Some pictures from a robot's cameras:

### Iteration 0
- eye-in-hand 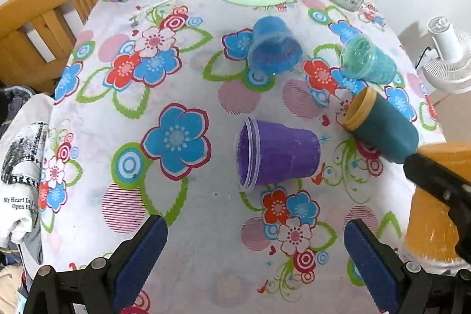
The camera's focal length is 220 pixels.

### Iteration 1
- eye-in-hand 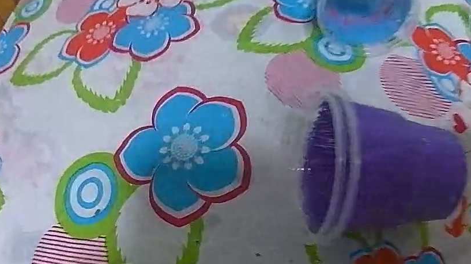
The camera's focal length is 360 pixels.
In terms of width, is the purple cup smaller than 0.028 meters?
no

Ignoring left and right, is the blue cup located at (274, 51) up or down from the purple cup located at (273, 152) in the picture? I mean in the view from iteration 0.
up

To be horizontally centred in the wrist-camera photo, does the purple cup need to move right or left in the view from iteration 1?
left

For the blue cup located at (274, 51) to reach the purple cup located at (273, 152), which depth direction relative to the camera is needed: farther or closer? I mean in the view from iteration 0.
closer

